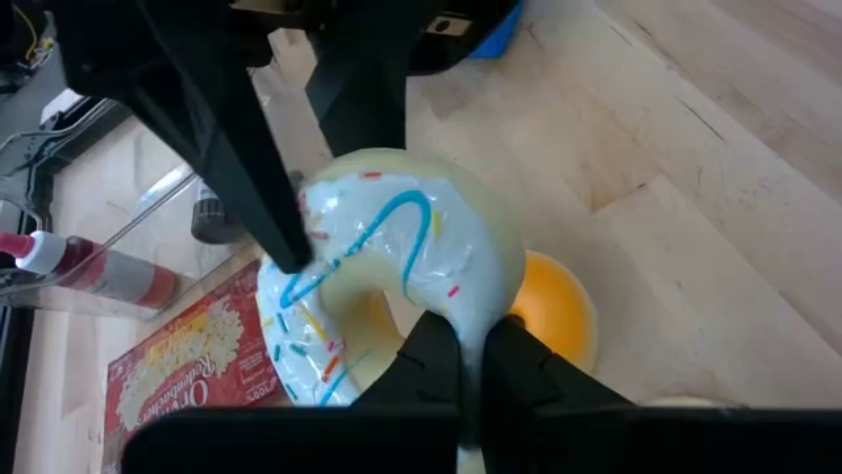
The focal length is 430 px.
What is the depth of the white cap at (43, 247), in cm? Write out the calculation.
True size ≈ 2.6 cm
Edge pixels: (32, 271), (51, 233)
Apparent size = √((51 − 32)² + (271 − 233)²) = 42 px
Distance = focal length × true size / apparent size = 430 × 2.6 / 42 = 26.6 cm
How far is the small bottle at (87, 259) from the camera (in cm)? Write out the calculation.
True size ≈ 3.5 cm
Edge pixels: (79, 290), (92, 242)
Apparent size = √((92 − 79)² + (290 − 242)²) = 50 px
Distance = focal length × true size / apparent size = 430 × 3.5 / 50 = 30.1 cm
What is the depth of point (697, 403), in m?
0.185
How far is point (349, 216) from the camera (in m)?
0.091
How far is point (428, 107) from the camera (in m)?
0.322
